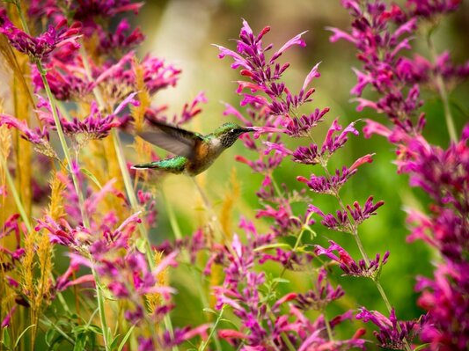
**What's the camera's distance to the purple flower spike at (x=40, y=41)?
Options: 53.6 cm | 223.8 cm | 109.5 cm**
53.6 cm

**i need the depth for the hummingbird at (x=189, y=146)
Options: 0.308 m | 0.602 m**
0.602 m

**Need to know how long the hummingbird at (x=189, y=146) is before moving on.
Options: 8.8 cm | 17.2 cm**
8.8 cm

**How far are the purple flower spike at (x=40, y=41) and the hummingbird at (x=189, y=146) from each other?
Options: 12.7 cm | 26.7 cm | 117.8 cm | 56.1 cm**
12.7 cm

